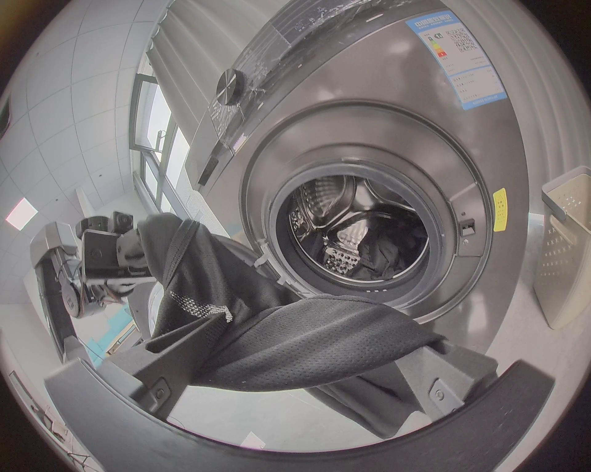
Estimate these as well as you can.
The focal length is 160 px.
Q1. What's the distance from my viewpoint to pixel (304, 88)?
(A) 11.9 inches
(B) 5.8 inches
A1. B

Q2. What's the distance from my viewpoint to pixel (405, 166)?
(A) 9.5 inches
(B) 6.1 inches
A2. B

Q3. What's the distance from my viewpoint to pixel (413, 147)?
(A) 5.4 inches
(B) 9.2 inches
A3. A

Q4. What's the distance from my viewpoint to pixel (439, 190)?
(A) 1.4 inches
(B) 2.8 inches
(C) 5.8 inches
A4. C

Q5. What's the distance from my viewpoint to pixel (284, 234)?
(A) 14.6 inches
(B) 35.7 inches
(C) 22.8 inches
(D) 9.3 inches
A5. A

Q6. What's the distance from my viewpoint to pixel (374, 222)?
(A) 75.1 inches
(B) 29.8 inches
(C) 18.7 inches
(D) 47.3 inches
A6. C

